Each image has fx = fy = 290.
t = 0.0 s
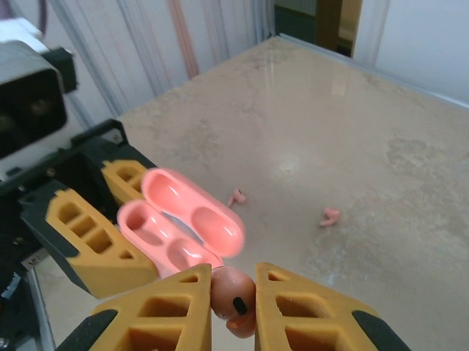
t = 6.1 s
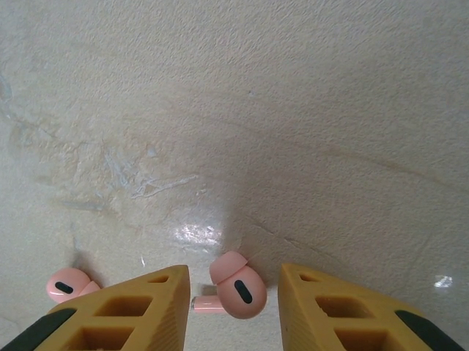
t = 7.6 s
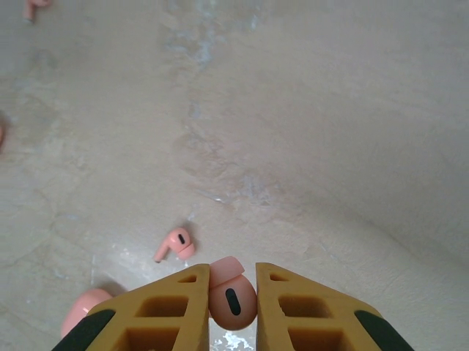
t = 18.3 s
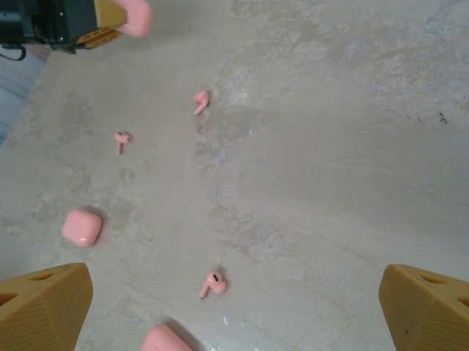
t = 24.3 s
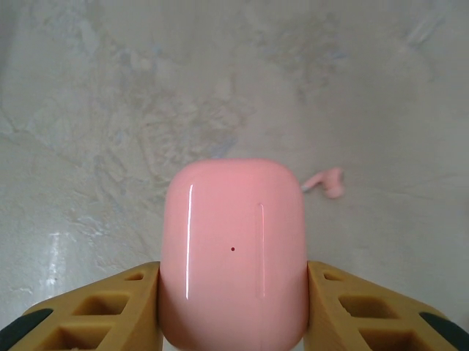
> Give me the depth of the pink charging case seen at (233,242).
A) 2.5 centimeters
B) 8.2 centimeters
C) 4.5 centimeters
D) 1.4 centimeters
B
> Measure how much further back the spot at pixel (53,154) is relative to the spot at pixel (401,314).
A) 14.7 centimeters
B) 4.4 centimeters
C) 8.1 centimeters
A
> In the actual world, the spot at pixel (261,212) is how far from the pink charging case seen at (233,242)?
1.2 centimeters
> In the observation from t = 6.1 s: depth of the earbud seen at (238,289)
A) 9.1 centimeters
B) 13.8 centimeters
A
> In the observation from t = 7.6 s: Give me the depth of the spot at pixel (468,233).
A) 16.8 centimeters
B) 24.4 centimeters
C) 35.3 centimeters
A
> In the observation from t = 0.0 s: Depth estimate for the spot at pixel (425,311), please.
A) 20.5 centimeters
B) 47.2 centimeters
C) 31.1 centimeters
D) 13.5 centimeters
C
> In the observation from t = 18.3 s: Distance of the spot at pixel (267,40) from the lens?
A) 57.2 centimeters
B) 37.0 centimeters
B
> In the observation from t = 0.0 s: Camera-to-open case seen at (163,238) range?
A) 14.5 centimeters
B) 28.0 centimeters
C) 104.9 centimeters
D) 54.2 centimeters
A
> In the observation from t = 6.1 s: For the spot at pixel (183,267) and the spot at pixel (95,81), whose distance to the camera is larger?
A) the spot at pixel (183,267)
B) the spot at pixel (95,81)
B
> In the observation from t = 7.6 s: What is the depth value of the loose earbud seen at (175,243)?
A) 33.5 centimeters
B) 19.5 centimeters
B
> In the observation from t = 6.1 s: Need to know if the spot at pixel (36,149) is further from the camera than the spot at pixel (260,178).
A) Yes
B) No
A
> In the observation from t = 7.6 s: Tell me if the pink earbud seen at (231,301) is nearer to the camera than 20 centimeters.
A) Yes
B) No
A
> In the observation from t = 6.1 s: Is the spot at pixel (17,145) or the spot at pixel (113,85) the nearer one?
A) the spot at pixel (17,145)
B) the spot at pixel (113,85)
B
